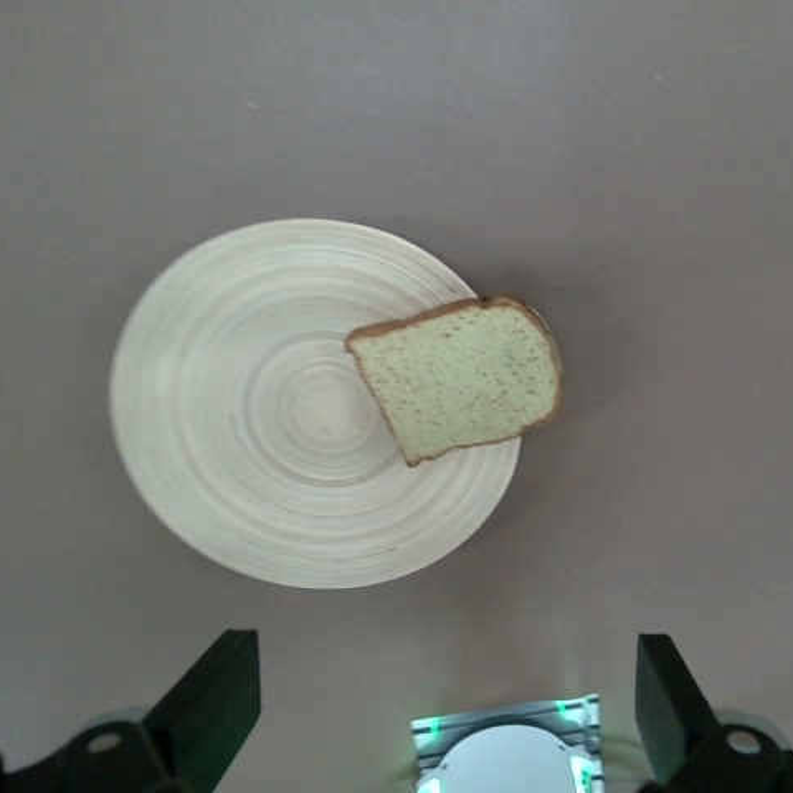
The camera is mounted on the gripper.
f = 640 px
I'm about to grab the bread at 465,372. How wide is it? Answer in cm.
14.3cm

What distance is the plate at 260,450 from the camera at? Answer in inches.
20.3in

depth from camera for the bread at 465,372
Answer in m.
0.464m

